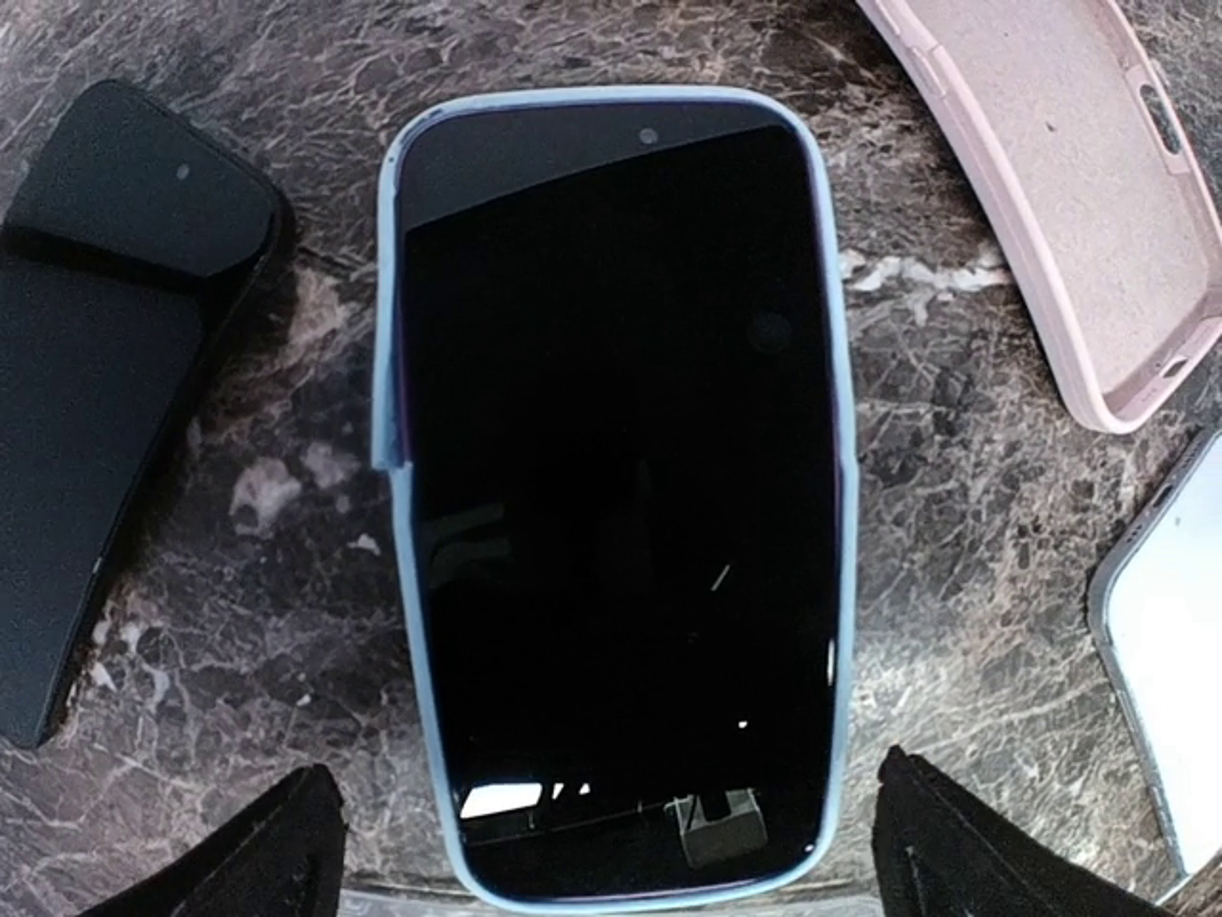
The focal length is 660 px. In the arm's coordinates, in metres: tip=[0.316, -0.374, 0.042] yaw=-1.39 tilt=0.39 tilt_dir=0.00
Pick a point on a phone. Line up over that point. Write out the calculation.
Phone: at (613, 400)
Going straight down, the gripper lands at: (604, 766)
Gap right in the picture ~ 0.002 m
Gap up in the picture ~ 0.064 m
Picture right, in the arm's axes = (cos(yaw), sin(yaw)) = (cos(-1.39), sin(-1.39)) = (0.180, -0.984)
Picture up, in the arm's axes = (-sin(yaw), cos(yaw)) = (0.984, 0.180)
Move = gap right * picture right + gap up * picture up = 0.002 * (0.180, -0.984) + 0.064 * (0.984, 0.180) = (0.063, 0.010) m
Target = tip + move = (0.316, -0.374) + (0.063, 0.010) = (0.379, -0.364) m
Length of the move = sqrt(0.063**2 + 0.010**2) = 0.064 m
Lined up before the move (within 0.02 m)? 0.064 >= 0.02, so no
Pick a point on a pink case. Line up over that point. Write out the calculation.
Pink case: at (1051, 104)
Going straight down, the gripper lands at: (604, 766)
Gap right in the picture ~ 0.102 m
Gap up in the picture ~ 0.131 m
Picture right, in the arm's axes = (cos(yaw), sin(yaw)) = (cos(-1.39), sin(-1.39)) = (0.180, -0.984)
Picture up, in the arm's axes = (-sin(yaw), cos(yaw)) = (0.984, 0.180)
Move = gap right * picture right + gap up * picture up = 0.102 * (0.180, -0.984) + 0.131 * (0.984, 0.180) = (0.147, -0.077) m
Target = tip + move = (0.316, -0.374) + (0.147, -0.077) = (0.463, -0.451) m
Length of the move = sqrt(0.147**2 + (-0.077)**2) = 0.166 m
Lined up before the move (within 0.02 m)? 0.166 >= 0.02, so no
